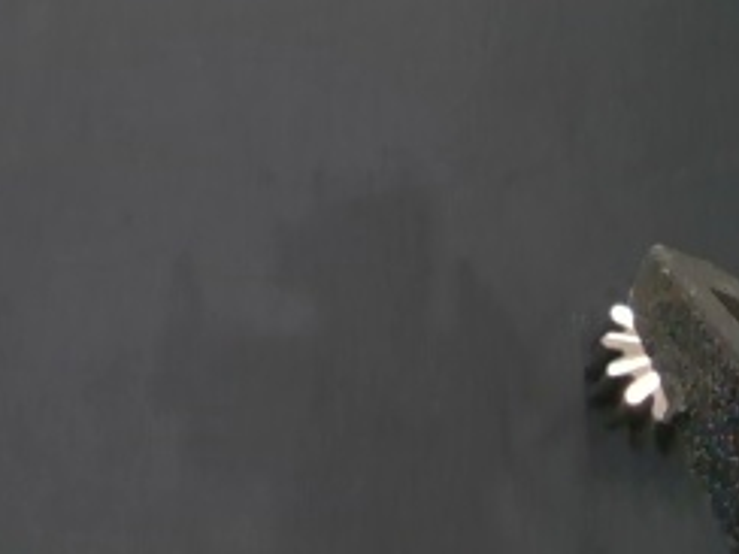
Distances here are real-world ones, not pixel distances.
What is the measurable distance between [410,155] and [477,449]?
0.393 ft

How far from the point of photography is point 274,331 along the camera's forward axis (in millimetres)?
374

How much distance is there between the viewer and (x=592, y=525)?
350 millimetres

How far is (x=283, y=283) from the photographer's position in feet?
1.252

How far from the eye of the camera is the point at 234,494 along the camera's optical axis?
35.0 cm

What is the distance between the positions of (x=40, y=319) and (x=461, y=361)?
0.162 meters

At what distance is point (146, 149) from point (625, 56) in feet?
0.645

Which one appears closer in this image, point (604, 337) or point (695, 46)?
point (604, 337)

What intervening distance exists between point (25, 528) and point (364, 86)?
8.77 inches

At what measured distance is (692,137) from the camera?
1.339 feet

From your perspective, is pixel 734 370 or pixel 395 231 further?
pixel 395 231

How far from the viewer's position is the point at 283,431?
0.359 meters

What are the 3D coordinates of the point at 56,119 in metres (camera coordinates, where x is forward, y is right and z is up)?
(0.409, -0.135, 0.068)

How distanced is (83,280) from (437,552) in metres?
0.169

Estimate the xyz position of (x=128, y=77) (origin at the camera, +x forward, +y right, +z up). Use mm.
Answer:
(417, -104, 87)

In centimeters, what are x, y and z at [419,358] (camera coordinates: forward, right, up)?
(37.1, 1.7, -3.0)

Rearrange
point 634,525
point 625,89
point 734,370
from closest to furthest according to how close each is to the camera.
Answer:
point 734,370 → point 634,525 → point 625,89

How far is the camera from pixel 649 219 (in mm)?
394

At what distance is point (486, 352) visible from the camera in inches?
14.67

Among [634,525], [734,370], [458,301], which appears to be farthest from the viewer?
[458,301]

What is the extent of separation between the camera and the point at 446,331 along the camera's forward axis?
37.5cm

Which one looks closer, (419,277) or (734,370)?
(734,370)

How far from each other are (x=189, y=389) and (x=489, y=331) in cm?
11.2
